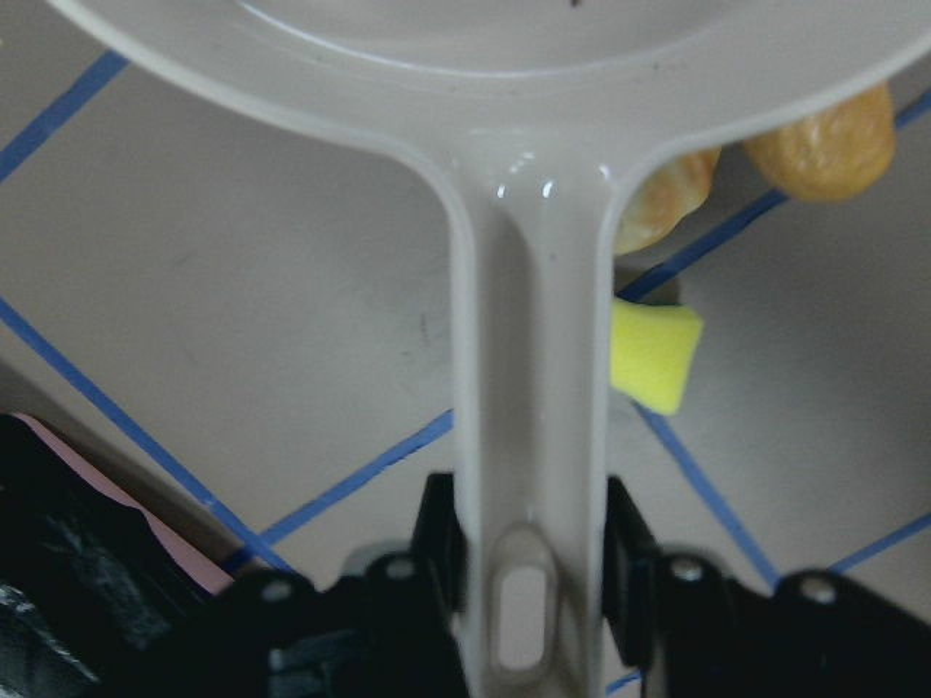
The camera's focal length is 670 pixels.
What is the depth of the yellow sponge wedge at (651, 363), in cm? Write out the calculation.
True size ≈ 4.6 cm
Opposite edges: (647, 407), (658, 308)
Apparent size = √((658 − 647)² + (407 − 308)²) = 100 px
Distance = focal length × true size ÷ apparent size = 670 × 4.6 ÷ 100 = 30.8 cm
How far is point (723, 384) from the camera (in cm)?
36.5
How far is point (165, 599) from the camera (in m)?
0.364
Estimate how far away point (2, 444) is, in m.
0.351
